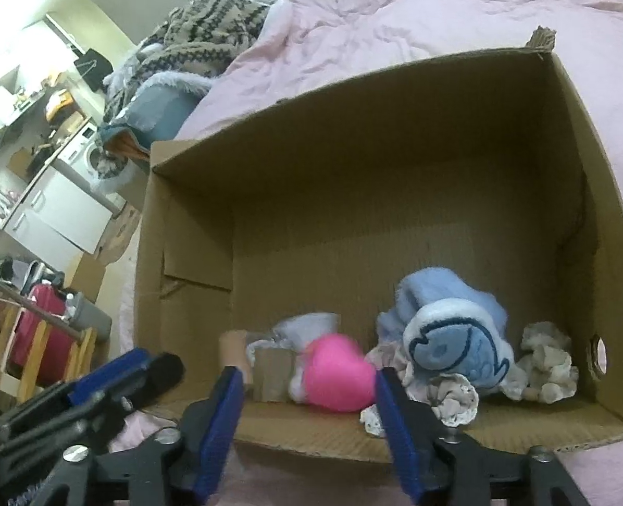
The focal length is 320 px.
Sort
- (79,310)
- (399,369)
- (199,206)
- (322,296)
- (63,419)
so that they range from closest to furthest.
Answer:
(63,419) → (399,369) → (322,296) → (199,206) → (79,310)

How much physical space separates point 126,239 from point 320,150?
7.484ft

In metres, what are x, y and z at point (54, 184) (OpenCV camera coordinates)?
(-2.102, -0.648, 1.986)

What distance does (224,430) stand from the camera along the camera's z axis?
3.23 inches

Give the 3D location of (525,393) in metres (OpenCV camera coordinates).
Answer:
(0.120, 0.074, 0.137)

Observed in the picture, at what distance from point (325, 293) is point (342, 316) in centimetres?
2.3

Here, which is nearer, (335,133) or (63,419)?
(63,419)

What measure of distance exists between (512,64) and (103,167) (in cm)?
102.3

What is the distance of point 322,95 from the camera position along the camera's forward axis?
167 mm

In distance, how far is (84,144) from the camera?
2.268 meters

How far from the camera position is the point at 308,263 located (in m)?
0.260

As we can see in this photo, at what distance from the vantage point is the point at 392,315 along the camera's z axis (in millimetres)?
193

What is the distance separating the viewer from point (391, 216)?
0.777 ft

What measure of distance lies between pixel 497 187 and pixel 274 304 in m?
0.200

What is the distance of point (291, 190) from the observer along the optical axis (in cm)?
27.8

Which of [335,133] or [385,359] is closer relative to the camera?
[385,359]

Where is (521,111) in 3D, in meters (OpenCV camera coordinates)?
(0.129, -0.093, 0.155)

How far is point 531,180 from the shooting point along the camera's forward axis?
7.51 inches

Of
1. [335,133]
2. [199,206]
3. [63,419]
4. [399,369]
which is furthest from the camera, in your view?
[199,206]

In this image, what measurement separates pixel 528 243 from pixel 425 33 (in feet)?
2.182

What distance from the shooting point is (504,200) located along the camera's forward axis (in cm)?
19.8

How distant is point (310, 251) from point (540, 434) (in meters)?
0.210
